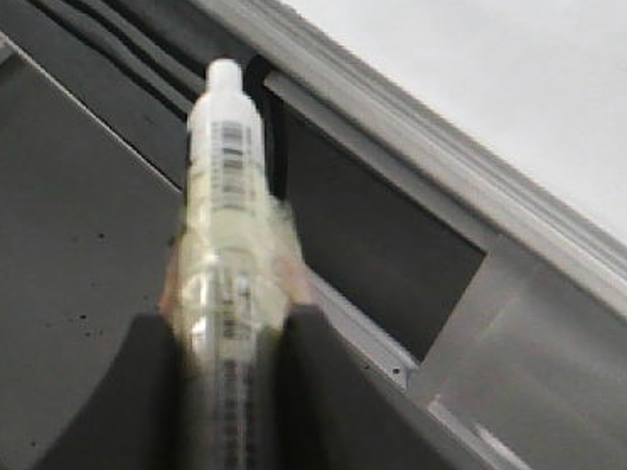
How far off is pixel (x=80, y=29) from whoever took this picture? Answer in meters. 0.535
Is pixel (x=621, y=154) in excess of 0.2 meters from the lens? Yes.
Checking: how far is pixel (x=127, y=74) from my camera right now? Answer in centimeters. 53.8
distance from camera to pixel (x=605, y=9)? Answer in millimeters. 228
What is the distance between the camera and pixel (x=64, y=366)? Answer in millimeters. 1090
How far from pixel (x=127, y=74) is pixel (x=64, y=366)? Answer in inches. 25.7
